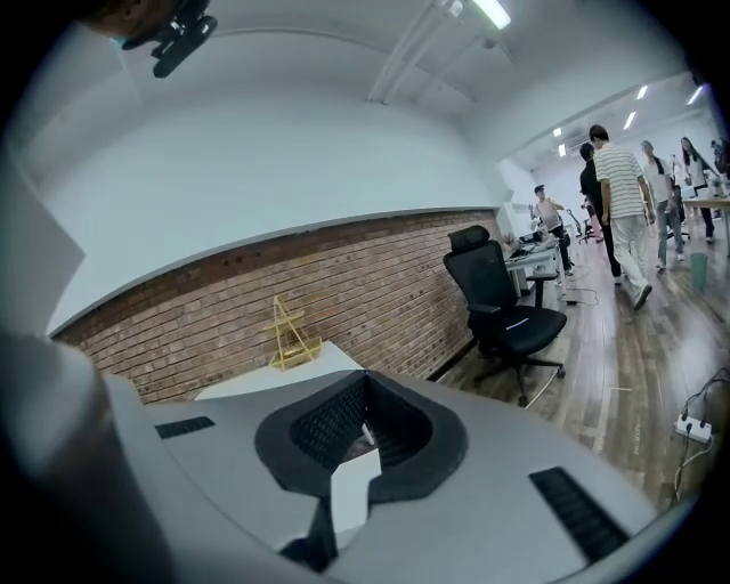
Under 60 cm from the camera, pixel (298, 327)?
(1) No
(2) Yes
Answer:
(1) No
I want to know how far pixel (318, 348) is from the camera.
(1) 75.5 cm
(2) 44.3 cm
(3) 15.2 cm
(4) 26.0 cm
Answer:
(1) 75.5 cm
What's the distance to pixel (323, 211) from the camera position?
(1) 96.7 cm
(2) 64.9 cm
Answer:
(1) 96.7 cm
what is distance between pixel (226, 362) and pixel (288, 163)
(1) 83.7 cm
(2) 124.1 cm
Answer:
(2) 124.1 cm
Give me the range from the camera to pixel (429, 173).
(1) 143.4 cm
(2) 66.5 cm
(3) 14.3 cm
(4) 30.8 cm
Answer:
(1) 143.4 cm
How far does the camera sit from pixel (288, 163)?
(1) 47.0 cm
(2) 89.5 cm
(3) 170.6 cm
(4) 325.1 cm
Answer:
(2) 89.5 cm
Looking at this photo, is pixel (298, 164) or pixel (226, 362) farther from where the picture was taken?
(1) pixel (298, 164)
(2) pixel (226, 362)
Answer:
(1) pixel (298, 164)
